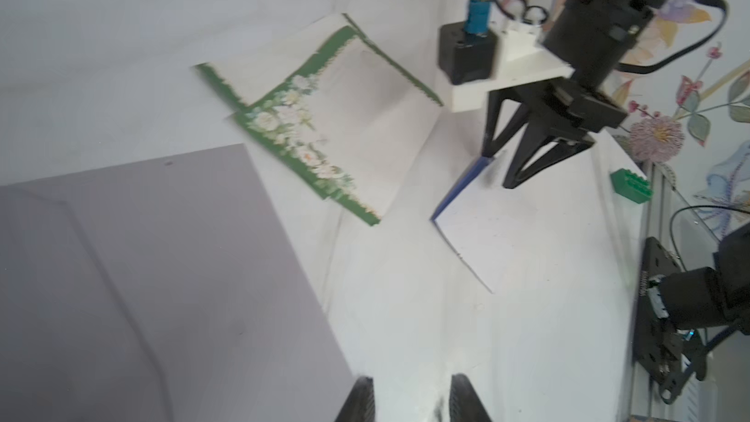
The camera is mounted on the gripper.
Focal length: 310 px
Prompt: From the camera's view, which way should the gripper move to get away from the white envelope at pixel (x=493, y=232): left or right?
Response: left

Prompt: To line up the gripper with the white envelope at pixel (x=493, y=232), which way, left or right, should the gripper be moved in the camera's view?
Response: right

